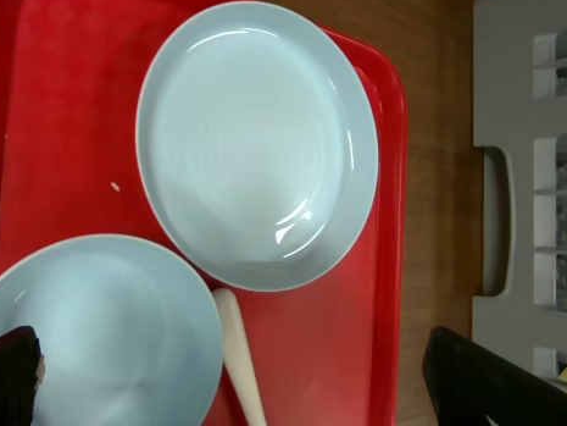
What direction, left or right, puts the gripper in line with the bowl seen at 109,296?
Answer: To grasp the bowl seen at 109,296, the jaws have to slide left.
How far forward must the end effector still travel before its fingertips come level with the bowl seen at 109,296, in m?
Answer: Ignoring sideways offset, the bowl seen at 109,296 is ahead of the fingertips along the tool axis by 0.107 metres.
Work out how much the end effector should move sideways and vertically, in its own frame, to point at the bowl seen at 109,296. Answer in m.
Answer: Aligning the claw with the bowl seen at 109,296 in gripper coordinates takes 0.071 metres to the left and 0.070 metres down.
